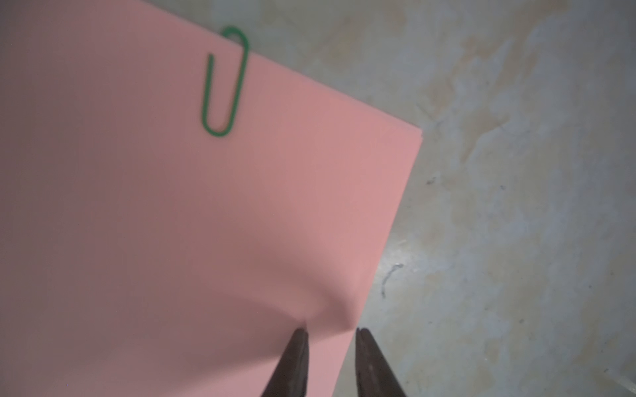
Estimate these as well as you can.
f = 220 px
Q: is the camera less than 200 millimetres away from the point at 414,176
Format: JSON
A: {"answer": true}
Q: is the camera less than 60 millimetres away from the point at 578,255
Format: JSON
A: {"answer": false}
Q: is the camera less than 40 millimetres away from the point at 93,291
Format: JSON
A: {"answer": false}
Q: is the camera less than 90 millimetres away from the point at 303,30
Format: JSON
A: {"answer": true}
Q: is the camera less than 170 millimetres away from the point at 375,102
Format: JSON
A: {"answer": true}
